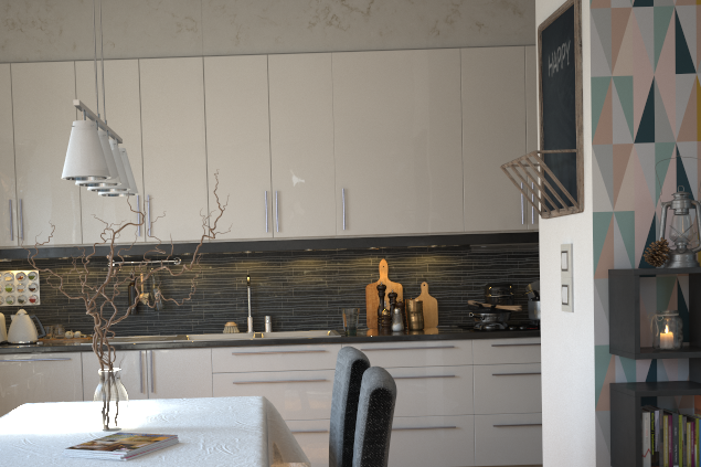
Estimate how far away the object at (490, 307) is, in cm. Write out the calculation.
Endpoints: (467, 305), (521, 310)
Actual size ≈ 31.0 cm
Size in pixels = √((521 − 467)² + (310 − 305)²) = 54 px
Focal length ≈ 980 px
Depth = focal length × actual size / size in pixels = 980 × 31.0 / 54 = 562.6 cm
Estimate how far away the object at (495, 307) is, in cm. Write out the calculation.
Endpoints: (467, 304), (522, 309)
Actual size ≈ 31.7 cm
Size in pixels = √((522 − 467)² + (309 − 304)²) = 55 px
Depth = focal length × actual size / size in pixels = 980 × 31.7 / 55 = 564.8 cm
